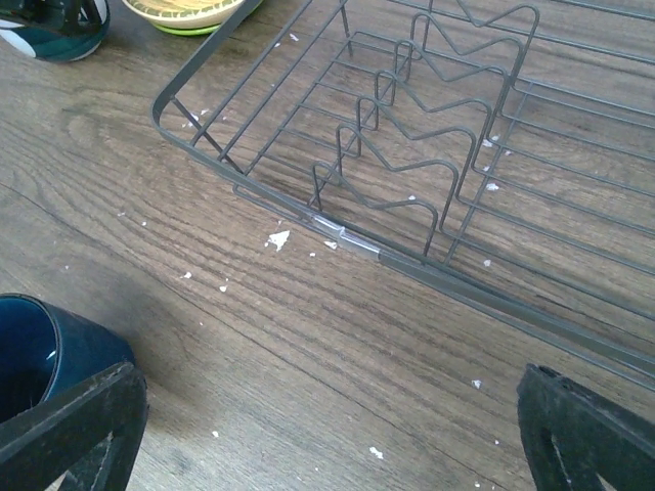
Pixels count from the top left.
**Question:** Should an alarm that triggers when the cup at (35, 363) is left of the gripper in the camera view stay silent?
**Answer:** No.

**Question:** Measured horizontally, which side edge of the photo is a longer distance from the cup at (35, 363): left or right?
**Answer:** Right.

